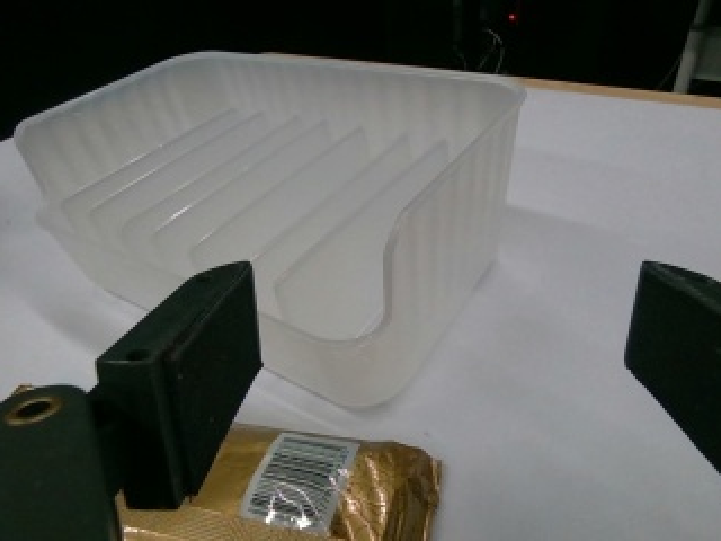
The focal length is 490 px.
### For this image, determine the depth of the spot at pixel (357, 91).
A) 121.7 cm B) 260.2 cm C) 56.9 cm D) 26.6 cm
D)

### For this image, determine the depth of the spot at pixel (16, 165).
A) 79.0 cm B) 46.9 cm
B)

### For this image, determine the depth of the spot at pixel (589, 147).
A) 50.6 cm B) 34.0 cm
B)

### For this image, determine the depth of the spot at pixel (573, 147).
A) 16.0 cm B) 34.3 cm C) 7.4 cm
B)

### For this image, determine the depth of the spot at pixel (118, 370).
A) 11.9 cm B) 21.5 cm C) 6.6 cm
C)

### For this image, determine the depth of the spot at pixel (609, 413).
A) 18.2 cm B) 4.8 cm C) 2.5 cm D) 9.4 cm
A)

